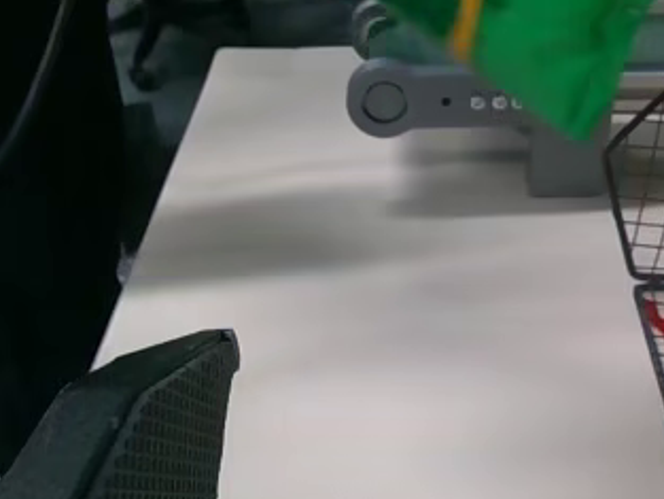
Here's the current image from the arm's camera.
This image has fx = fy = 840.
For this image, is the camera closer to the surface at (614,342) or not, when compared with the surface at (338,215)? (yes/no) Yes.
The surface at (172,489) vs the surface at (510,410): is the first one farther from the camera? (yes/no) No.
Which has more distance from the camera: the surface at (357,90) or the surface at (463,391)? The surface at (357,90).
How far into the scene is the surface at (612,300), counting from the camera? 383mm.
